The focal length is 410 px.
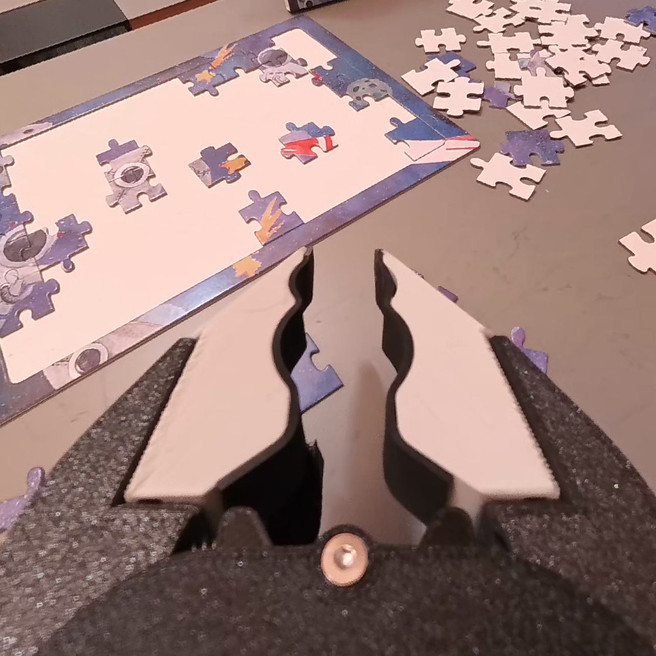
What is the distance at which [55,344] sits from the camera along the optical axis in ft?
0.697

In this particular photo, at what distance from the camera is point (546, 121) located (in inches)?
9.75

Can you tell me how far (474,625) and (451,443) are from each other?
0.027 m

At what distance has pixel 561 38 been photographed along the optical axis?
11.07 inches

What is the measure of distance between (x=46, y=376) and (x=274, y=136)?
0.191 m

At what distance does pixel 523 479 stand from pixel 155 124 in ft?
1.033

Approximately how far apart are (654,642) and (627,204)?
0.232m

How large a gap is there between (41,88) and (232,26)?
15.9 cm

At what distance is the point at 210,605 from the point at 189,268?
0.196m

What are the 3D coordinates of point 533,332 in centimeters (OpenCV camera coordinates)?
(9.7, 0.0, 18.8)

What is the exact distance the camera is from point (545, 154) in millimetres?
234

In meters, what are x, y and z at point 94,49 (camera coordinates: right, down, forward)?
(-0.196, -0.238, 0.338)

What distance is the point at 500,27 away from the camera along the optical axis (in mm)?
297

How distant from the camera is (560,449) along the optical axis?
6.9 cm

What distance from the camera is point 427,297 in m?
0.106

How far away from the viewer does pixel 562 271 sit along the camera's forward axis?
0.199 metres

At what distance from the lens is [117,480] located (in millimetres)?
69

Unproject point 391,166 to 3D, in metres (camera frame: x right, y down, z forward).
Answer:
(0.040, -0.102, 0.244)
